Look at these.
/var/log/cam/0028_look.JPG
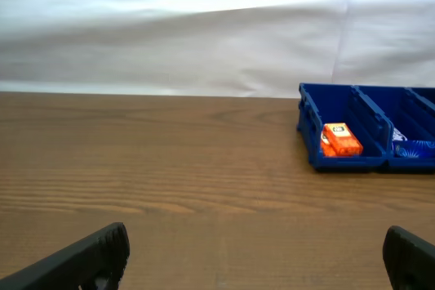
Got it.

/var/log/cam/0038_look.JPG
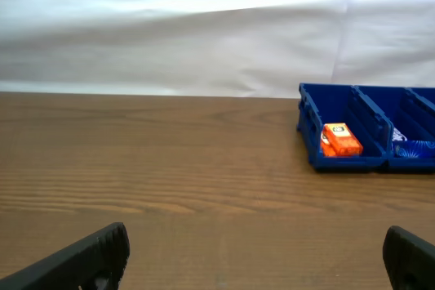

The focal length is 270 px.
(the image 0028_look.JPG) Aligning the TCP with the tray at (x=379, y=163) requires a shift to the right.
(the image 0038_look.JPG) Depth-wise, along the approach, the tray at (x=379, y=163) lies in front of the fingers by 0.26 m.
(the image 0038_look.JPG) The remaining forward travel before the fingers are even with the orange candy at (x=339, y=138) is 0.28 m.
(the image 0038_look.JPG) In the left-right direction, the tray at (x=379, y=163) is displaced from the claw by 0.16 m to the right.
